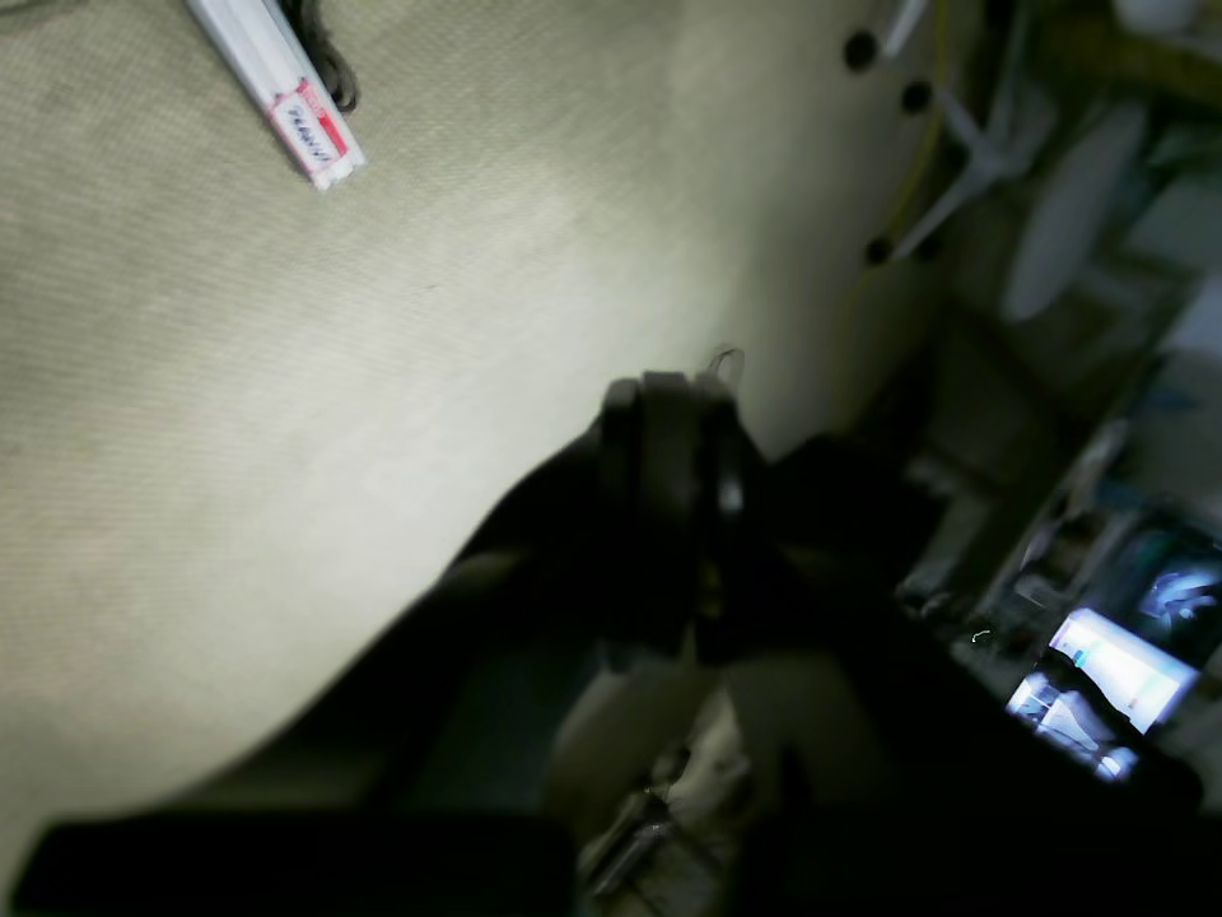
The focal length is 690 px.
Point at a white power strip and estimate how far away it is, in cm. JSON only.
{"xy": [280, 94], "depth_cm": 68.3}
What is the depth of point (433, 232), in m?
0.902
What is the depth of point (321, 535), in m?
1.012
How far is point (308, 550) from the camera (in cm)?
101.0
